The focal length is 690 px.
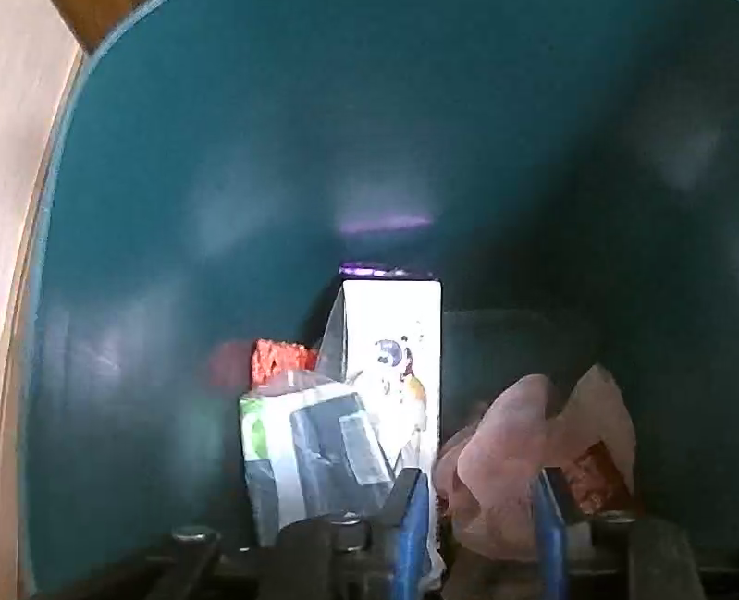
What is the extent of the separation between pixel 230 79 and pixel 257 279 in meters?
0.113

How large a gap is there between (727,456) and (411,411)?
16.5 cm

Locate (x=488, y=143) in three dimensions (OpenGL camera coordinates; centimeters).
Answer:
(4.9, 6.6, -28.3)

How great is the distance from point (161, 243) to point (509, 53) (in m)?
0.138

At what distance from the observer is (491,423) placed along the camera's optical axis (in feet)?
1.088

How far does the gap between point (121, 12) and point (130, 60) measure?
21.2cm

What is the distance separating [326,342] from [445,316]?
0.263ft

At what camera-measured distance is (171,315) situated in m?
0.236

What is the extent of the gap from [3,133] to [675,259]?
86.2 centimetres

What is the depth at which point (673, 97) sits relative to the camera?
0.224m

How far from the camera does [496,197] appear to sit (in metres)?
0.317

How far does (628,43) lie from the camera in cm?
21.9

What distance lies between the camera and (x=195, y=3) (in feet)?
0.638

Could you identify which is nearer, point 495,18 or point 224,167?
point 495,18

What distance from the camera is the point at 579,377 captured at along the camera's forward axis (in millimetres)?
363

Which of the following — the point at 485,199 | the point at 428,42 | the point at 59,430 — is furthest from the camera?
the point at 485,199

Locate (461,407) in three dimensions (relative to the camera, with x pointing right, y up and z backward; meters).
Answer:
(0.051, -0.060, -0.383)

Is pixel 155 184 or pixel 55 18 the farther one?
pixel 55 18

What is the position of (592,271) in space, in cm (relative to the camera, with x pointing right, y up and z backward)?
(11.1, 1.5, -33.4)

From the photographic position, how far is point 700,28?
19.5cm

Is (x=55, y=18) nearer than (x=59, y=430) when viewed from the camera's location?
No

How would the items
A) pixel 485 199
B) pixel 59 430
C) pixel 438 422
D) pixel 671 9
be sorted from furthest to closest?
1. pixel 438 422
2. pixel 485 199
3. pixel 671 9
4. pixel 59 430

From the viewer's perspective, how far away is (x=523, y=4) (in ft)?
0.695
